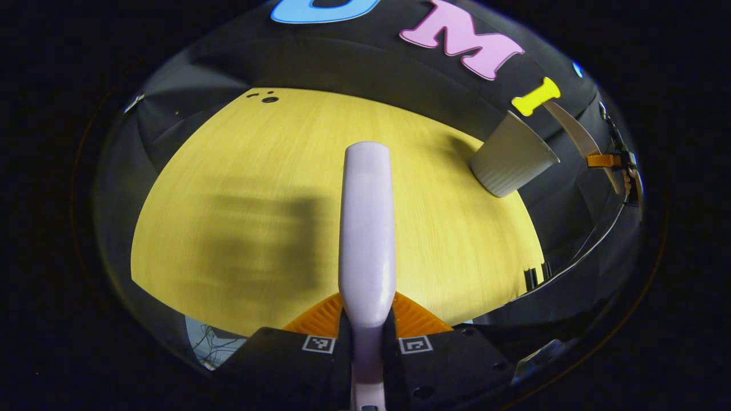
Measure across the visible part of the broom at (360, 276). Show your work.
Real size ≈ 3.6 cm
Opposite edges: (338, 276), (396, 276)
Apparent size = 396 - 338 = 58 px
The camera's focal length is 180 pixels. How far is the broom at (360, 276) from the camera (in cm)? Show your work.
Depth = focal length × real size / apparent size = 180 × 3.6 / 58 = 11.2 cm
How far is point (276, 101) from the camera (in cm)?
44.4
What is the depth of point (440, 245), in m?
0.32
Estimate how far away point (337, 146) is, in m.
0.39
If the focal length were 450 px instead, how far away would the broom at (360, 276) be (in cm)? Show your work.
Depth = focal length × real size / apparent size = 450 × 3.6 / 58 = 27.9 cm
